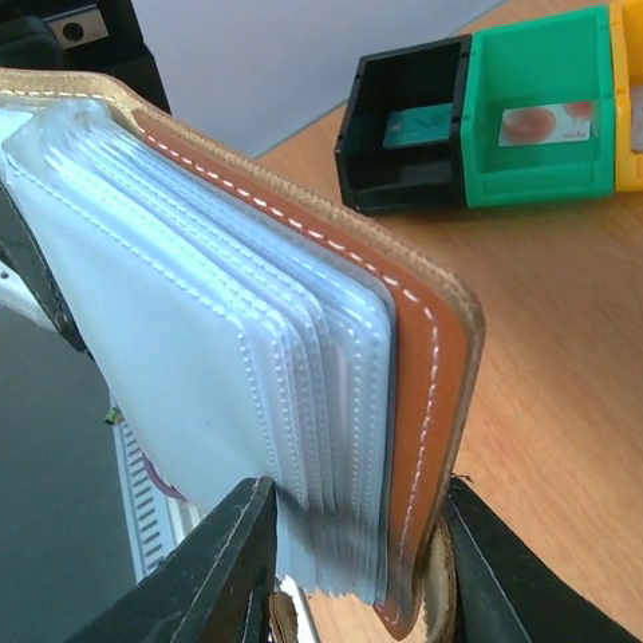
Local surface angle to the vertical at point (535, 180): 40°
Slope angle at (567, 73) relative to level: 80°
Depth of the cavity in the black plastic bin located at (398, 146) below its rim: 7 centimetres
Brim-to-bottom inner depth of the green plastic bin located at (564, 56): 8 centimetres
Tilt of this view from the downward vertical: 39°
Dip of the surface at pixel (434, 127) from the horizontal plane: 2°
